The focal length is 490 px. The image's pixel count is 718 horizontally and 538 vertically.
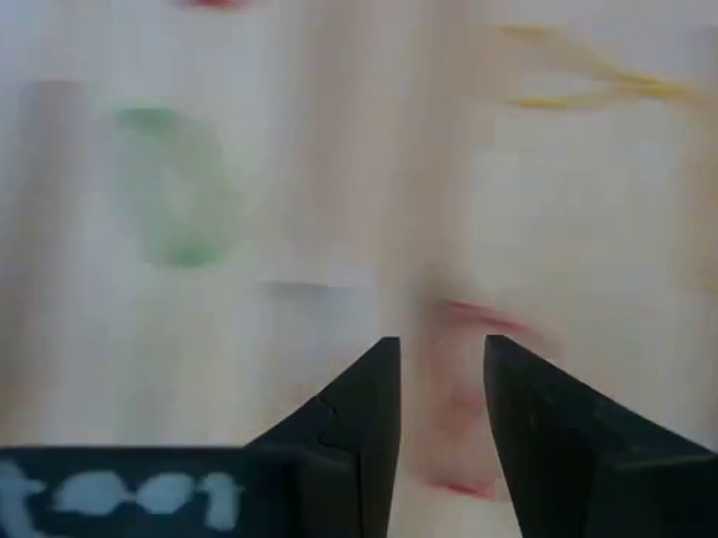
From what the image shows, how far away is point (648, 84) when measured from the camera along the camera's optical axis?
0.606ft

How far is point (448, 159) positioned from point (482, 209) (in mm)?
25

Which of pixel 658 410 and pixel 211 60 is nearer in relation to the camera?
pixel 658 410

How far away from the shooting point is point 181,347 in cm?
20.3

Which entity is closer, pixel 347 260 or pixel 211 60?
pixel 347 260

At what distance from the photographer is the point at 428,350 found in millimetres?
186

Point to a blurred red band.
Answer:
(462, 316)

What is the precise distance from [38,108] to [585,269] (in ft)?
0.805

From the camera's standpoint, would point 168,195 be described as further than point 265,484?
Yes

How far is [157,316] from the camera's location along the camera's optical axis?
0.206 metres

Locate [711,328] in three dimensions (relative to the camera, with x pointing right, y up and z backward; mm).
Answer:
(132, -22, -169)

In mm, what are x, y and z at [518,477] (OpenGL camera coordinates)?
(28, -37, -84)

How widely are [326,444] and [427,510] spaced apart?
0.140 m

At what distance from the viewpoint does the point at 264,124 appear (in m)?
0.210

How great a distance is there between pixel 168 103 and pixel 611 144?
18.7cm

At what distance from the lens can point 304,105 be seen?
0.208 m

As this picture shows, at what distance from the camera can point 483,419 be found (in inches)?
7.07

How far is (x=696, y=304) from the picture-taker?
0.171 m
